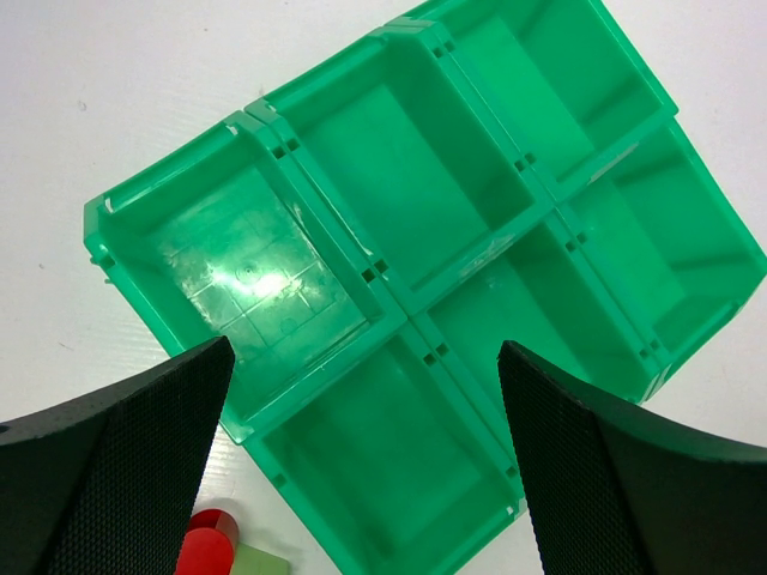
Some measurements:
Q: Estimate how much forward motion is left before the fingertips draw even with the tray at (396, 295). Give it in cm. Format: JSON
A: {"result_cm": 9.3}
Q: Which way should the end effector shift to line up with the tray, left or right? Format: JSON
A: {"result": "right"}
